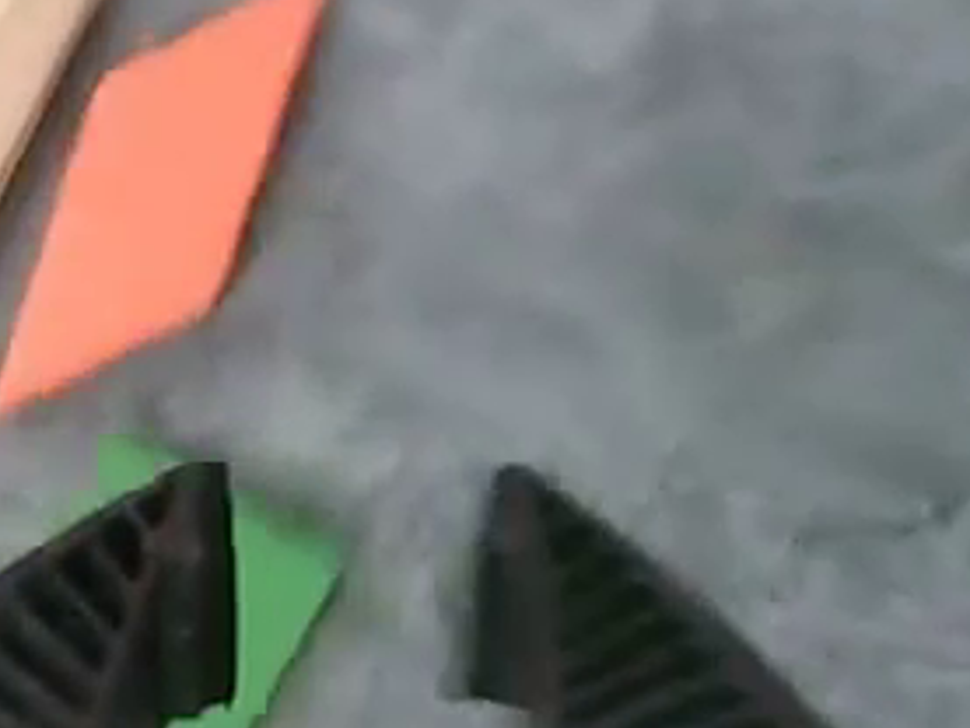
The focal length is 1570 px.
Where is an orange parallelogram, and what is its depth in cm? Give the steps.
Location: (166, 183)
Opposite edges: (68, 155), (249, 221)
Apparent size = sqrt((249 - 68)**2 + (221 - 155)**2) = 193 px
Physical size ~ 2.6 cm
Distance = focal length * physical size / apparent size = 1570 * 2.6 / 193 = 21.2 cm
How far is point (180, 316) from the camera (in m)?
0.219
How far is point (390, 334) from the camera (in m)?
0.228
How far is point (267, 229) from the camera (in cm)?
22.7
